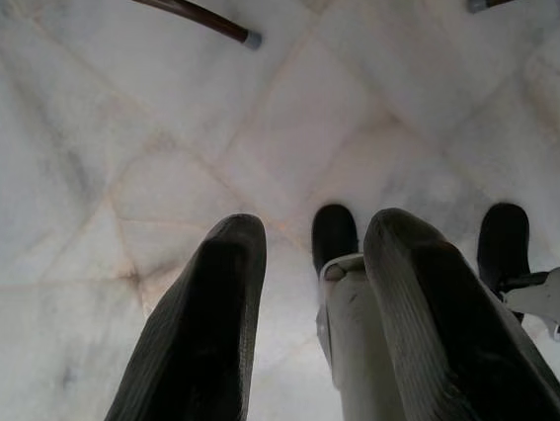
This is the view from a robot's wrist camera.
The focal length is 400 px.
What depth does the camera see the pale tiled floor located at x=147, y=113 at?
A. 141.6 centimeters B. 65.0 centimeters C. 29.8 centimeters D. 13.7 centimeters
B
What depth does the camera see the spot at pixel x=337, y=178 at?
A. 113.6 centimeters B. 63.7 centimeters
B
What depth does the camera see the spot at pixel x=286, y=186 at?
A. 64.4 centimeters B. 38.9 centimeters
A
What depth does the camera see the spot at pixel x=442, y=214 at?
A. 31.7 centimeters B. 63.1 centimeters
B
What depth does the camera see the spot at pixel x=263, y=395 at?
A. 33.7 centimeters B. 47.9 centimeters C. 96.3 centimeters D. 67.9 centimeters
D
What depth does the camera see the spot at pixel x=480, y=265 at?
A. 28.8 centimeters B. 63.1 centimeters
B
